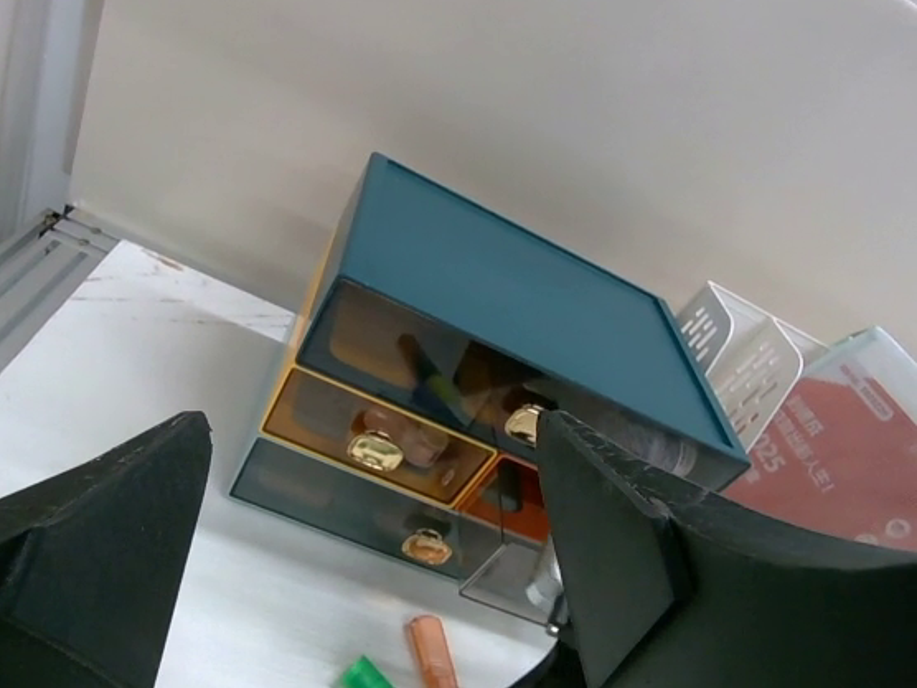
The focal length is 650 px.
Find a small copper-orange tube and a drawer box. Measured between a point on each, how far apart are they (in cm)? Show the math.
Small copper-orange tube: pixel (427, 637), depth ≈ 49.4 cm
Drawer box: pixel (284, 480), depth ≈ 50.2 cm
Gap in the image plane ≈ 16.3 cm
Depth gap = 50.2 − 49.4 = 0.8 cm
Distance = √(gap in the image plane² + depth gap²) = √(16.3² + 0.8²) = 16.3 cm
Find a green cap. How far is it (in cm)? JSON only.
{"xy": [365, 683], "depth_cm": 44.1}
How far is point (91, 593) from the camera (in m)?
0.092
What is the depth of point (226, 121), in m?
0.667
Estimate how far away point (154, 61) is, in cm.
63.7
